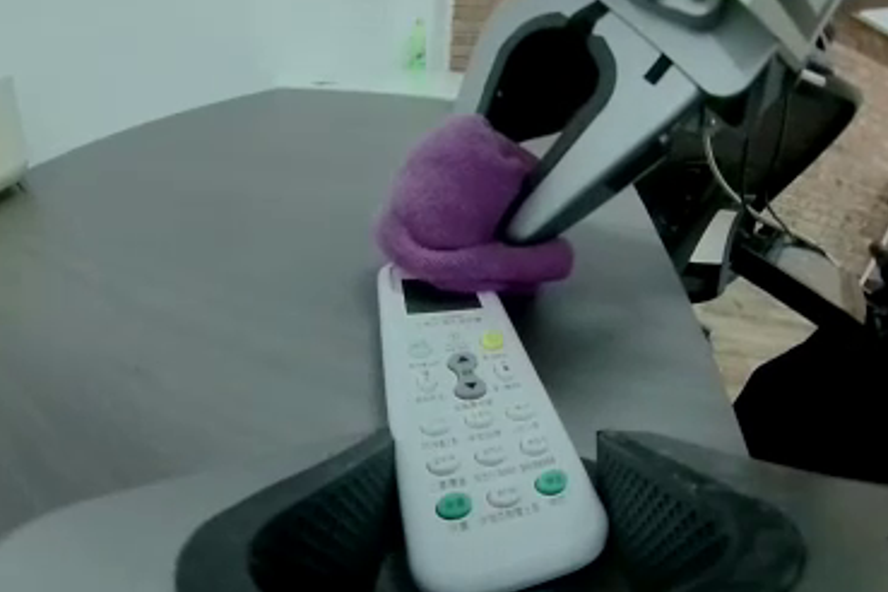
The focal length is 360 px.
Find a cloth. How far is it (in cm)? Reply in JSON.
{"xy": [458, 212], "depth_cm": 13.3}
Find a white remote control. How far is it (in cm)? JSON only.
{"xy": [475, 434], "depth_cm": 8.9}
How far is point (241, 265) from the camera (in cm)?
17.6
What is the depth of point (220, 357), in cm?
12.4
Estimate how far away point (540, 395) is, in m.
0.100
